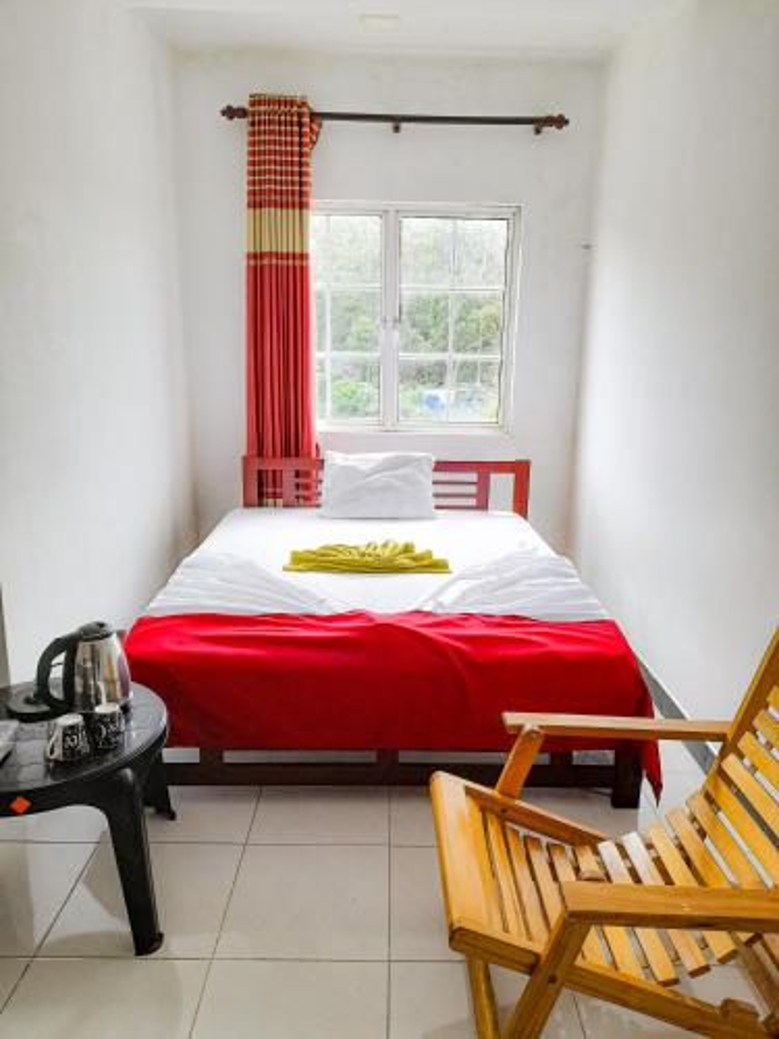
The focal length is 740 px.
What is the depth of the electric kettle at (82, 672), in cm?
179.8
